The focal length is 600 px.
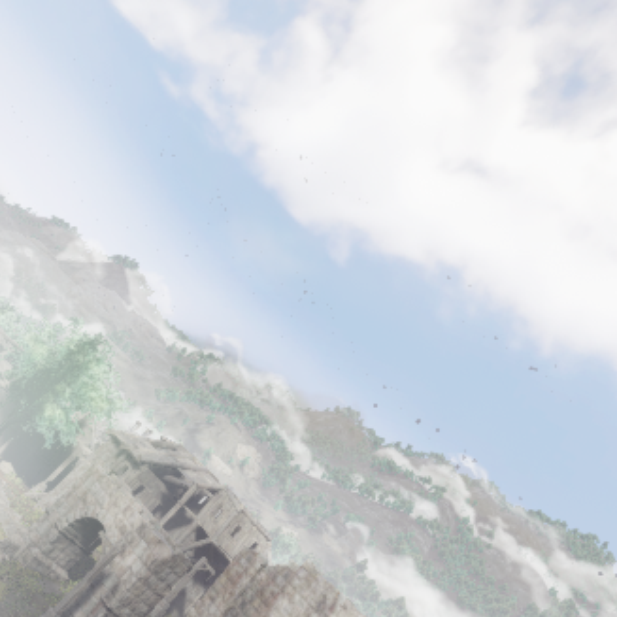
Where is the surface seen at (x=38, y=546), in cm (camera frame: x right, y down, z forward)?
(-1435, 1250, 3041)

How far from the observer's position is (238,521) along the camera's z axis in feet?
138

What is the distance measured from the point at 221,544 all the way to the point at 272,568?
16.5 meters

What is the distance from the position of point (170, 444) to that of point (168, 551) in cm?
1969

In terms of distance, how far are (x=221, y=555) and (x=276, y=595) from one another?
20.8 meters

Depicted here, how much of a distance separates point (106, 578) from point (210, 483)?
1506 cm

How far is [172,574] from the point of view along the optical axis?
2934 cm

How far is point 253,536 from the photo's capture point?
43330 millimetres

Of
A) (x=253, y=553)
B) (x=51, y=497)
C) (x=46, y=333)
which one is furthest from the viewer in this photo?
(x=46, y=333)

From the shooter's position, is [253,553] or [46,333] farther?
[46,333]

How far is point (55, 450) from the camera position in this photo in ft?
184

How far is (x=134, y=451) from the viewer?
1663 inches

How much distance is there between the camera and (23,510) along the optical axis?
38882 millimetres

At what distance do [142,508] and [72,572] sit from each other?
886 centimetres

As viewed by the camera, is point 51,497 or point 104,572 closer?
point 104,572

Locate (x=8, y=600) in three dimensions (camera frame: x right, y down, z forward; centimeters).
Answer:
(-1370, 1323, 2607)

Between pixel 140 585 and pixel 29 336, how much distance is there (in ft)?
93.1

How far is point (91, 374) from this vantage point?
158 ft

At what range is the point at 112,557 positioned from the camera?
26.5m

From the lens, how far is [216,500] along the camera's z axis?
1693 inches

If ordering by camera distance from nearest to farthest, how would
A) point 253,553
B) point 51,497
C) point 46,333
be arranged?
point 253,553 < point 51,497 < point 46,333

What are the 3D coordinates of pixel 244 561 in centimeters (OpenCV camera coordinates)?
(-306, 1090, 2664)

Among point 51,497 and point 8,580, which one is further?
point 51,497
